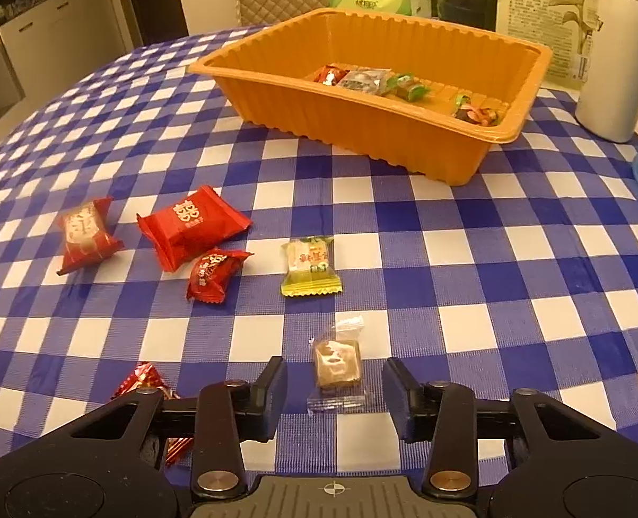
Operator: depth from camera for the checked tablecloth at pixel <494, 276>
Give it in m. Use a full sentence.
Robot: The camera sees the checked tablecloth at pixel <494, 276> at a depth of 0.211 metres.
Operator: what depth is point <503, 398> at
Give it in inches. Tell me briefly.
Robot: The depth of point <503, 398> is 6.5 inches.
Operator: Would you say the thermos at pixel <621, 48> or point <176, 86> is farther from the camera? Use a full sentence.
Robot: Of the thermos at pixel <621, 48> and point <176, 86>, the one with the larger depth is point <176, 86>.
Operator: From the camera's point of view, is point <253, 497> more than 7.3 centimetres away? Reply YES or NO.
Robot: NO
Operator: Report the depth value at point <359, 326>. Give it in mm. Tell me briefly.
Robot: Point <359, 326> sits 201 millimetres from the camera.
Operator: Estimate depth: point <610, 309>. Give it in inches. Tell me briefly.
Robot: Along the camera's viewing axis, point <610, 309> is 7.3 inches out.
